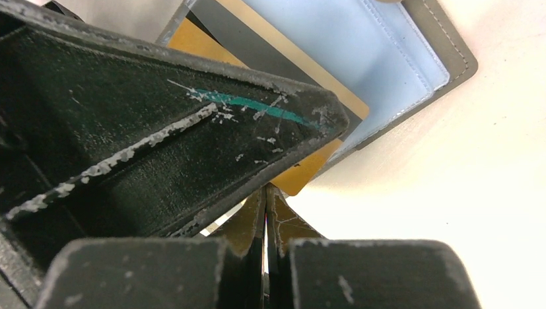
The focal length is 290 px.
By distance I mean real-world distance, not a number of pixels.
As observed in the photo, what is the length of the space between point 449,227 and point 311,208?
0.070 meters

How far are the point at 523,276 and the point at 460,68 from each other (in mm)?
117

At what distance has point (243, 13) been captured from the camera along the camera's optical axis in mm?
119

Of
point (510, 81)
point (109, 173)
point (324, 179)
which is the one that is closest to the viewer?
point (109, 173)

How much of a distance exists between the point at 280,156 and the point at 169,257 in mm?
48

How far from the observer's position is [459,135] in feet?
0.412

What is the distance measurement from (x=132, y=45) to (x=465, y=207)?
15.5 cm

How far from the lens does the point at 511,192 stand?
13.1cm

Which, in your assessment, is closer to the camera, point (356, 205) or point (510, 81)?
point (510, 81)

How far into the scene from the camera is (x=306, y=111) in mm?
78

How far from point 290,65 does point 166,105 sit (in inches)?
2.66

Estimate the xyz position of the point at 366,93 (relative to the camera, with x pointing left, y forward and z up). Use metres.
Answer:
(-0.041, 0.126, 0.027)

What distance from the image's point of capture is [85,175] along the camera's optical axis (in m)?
0.064

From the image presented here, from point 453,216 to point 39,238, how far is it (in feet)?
0.534

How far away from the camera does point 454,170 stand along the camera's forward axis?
0.435 ft

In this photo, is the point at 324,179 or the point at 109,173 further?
the point at 324,179

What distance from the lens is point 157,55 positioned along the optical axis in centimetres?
6.5

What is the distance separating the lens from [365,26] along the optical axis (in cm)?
11.5

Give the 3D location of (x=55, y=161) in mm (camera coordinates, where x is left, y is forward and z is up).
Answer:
(50, 65, -2)

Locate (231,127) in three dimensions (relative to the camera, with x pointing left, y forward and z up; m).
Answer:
(0.011, 0.073, 0.007)

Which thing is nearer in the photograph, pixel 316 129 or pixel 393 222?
pixel 316 129

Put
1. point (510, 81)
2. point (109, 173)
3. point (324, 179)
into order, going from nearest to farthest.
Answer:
point (109, 173) < point (510, 81) < point (324, 179)

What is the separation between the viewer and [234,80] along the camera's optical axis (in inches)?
2.82
